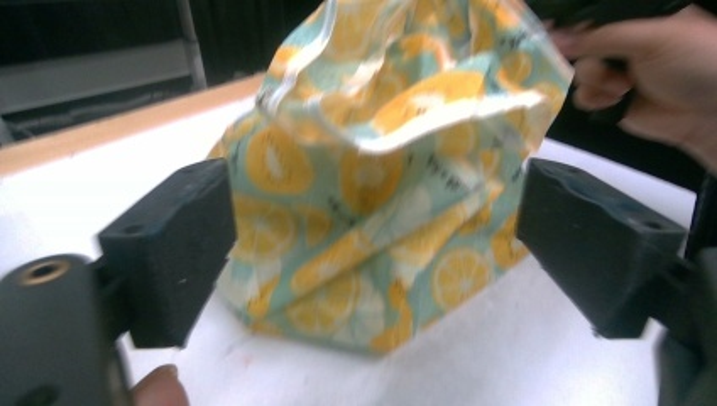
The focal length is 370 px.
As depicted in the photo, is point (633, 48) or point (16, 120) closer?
point (633, 48)

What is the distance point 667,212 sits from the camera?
36.3 centimetres

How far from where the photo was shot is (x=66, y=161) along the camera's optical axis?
35.5 cm

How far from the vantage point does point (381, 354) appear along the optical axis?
220mm

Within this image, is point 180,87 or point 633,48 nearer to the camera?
point 633,48

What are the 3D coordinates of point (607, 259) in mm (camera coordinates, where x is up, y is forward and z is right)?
(-11, 75, 51)

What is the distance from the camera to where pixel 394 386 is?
8.18 inches

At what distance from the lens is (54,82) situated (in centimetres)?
134.1

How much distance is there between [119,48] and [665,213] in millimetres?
1775

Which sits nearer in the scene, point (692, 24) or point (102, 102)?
point (692, 24)

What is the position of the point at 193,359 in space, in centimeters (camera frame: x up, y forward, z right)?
(-9.1, 21.4, -9.7)

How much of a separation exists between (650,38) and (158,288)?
322mm

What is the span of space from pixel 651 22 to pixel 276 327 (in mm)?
319

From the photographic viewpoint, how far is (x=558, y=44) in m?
0.28

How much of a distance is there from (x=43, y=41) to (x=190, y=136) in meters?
1.35

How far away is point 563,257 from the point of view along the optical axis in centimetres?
8.6

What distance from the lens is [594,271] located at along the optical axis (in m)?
0.08
